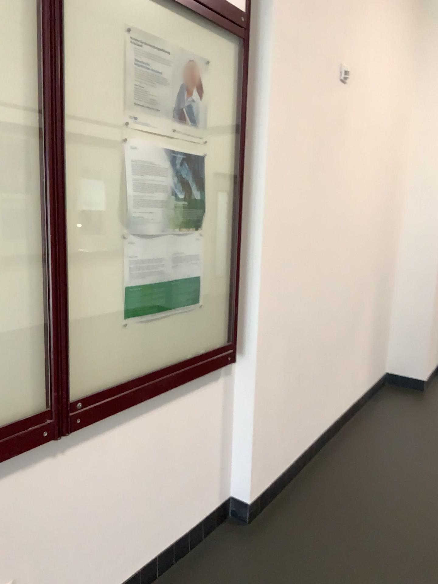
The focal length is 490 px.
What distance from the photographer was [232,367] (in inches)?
88.1

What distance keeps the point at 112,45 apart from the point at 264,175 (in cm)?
86

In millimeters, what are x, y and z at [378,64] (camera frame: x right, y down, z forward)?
(1021, -1457, 3160)

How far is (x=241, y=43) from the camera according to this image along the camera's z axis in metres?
1.95

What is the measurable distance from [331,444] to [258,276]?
1.48m

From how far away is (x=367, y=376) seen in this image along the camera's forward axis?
12.6 feet

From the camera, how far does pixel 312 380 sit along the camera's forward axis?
9.41 ft

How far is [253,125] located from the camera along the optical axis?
2.04 meters

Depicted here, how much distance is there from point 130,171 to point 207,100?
1.66ft

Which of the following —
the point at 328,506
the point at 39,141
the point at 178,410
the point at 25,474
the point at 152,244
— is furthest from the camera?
the point at 328,506

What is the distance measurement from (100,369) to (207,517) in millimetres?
1074

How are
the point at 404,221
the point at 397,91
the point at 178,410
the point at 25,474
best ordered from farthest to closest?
the point at 404,221
the point at 397,91
the point at 178,410
the point at 25,474

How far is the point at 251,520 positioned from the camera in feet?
7.64

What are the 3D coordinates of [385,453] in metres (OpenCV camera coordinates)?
(1.01, 1.00, 3.00)

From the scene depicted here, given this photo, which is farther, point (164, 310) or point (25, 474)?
point (164, 310)

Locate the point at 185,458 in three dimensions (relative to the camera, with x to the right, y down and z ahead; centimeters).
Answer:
(-15, 70, 204)

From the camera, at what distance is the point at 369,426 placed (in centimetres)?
336

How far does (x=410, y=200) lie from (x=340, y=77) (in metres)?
1.69

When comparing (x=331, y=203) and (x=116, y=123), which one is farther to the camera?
(x=331, y=203)

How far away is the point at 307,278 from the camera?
2625 mm

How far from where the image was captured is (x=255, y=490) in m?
2.40

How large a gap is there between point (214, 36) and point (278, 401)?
1.68m
